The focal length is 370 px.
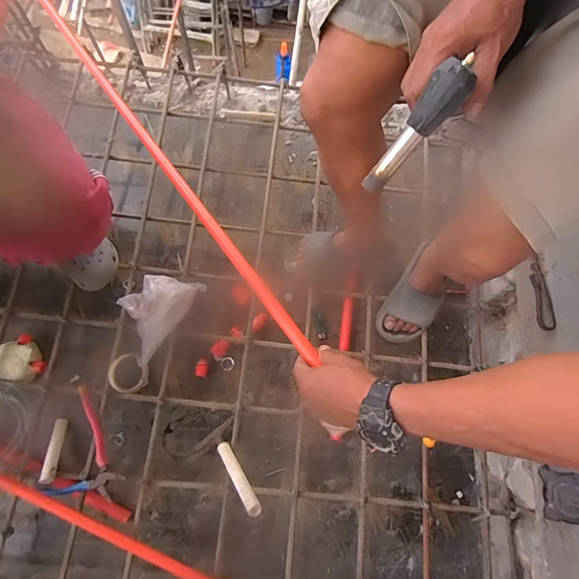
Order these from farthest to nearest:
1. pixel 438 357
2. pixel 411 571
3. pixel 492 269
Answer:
pixel 438 357 → pixel 411 571 → pixel 492 269

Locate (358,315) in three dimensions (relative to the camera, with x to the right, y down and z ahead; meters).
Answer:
(0.183, 0.069, 0.989)

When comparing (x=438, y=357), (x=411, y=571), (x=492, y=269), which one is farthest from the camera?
(x=438, y=357)

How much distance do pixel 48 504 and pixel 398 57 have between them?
38.46 inches

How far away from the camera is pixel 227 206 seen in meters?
1.054

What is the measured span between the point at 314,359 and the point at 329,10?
426 millimetres

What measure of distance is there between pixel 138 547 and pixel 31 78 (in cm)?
126.9

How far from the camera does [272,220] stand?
1039 mm

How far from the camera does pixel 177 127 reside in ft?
3.651

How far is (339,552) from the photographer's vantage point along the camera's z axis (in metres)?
0.847

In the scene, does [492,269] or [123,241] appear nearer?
[492,269]

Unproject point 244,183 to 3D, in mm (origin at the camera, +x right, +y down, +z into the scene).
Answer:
(-132, -312, 1093)

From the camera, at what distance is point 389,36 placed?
1.336 ft

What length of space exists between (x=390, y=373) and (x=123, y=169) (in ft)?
2.987

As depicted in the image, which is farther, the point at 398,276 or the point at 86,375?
the point at 398,276

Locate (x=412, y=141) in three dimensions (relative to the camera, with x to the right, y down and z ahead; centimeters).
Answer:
(12.5, -15.0, 37.9)

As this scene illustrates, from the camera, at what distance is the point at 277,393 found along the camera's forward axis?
2.994ft

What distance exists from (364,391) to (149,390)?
653 mm

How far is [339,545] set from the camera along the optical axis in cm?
84.9

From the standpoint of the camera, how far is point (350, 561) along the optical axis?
2.766 feet

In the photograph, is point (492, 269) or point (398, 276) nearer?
point (492, 269)

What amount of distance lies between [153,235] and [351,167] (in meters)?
0.626

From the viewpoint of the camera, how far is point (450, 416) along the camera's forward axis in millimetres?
327
